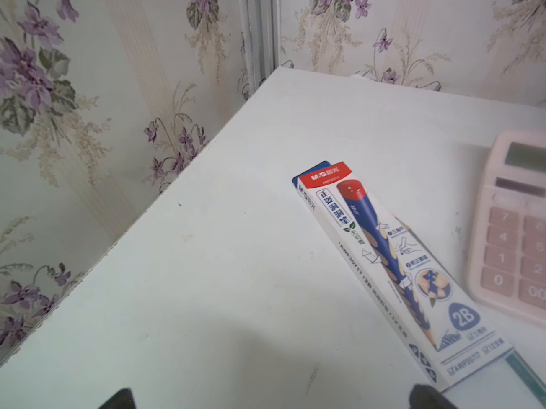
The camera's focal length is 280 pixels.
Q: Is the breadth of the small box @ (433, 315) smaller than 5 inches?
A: Yes.
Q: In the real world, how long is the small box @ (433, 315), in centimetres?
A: 18.4 centimetres.
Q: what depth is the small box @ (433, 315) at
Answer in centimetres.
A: 17.5 centimetres.
